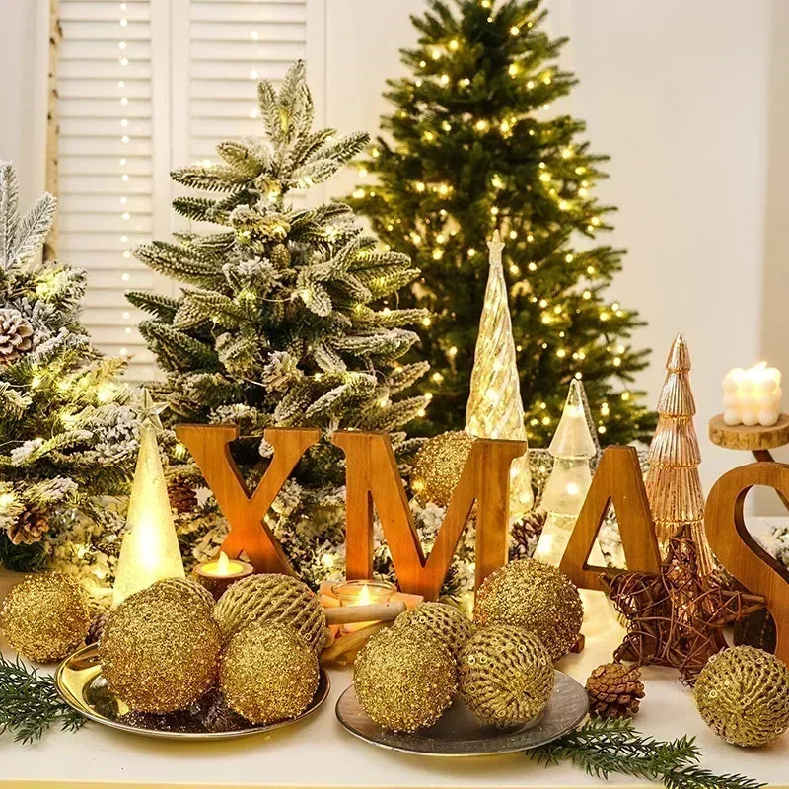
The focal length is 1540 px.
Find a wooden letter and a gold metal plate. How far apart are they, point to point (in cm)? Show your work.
Wooden letter: at (398, 520), depth ≈ 132.7 cm
Gold metal plate: at (112, 709), depth ≈ 116.2 cm
Difference in the image plane ≈ 25.1 cm
Depth difference = 132.7 - 116.2 = 16.5 cm
Distance = sqrt(difference in the image plane^2 + depth difference^2) = sqrt(25.1^2 + 16.5^2) = 30.0 cm
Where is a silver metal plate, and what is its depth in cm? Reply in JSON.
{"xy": [470, 728], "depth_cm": 114.1}
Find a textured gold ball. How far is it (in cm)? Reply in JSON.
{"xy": [160, 650], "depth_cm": 112.1}
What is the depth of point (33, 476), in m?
1.37
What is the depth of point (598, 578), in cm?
129.9
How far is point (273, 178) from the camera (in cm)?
152.5
